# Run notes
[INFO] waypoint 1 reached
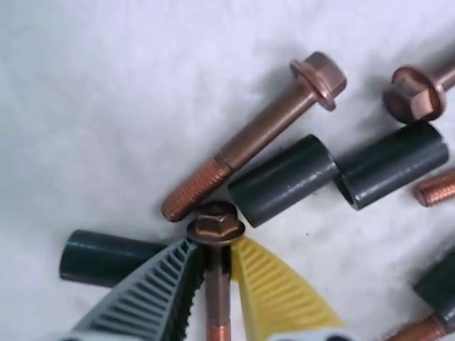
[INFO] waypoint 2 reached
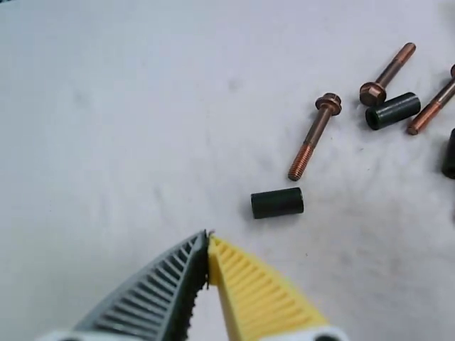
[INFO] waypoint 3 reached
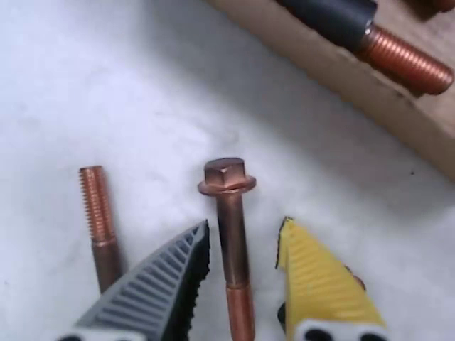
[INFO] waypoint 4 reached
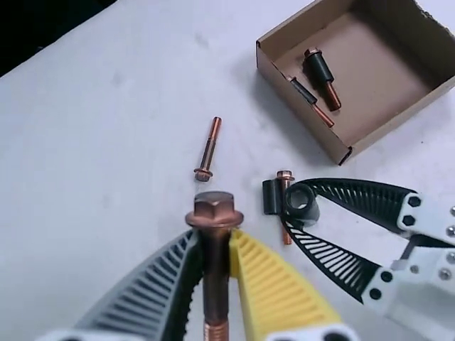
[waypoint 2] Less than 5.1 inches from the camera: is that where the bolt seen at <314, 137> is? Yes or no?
no
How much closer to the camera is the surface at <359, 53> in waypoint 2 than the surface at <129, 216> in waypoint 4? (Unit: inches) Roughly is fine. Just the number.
3
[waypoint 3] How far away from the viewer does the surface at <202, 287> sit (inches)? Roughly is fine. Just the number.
5
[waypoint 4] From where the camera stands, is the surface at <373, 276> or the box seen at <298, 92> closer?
surface at <373, 276>
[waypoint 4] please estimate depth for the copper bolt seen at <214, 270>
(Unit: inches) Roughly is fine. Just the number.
5
